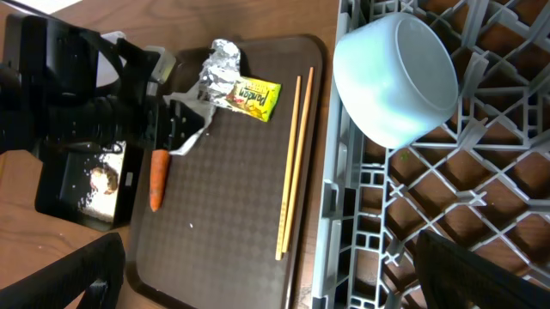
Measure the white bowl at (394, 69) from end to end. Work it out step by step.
True size ≈ 9.9 cm
Edges: (366, 25), (426, 133)
Size in pixels = √((426 − 366)² + (133 − 25)²) = 124 px
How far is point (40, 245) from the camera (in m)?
0.617
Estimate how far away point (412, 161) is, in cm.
29.8
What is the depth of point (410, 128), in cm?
21.7
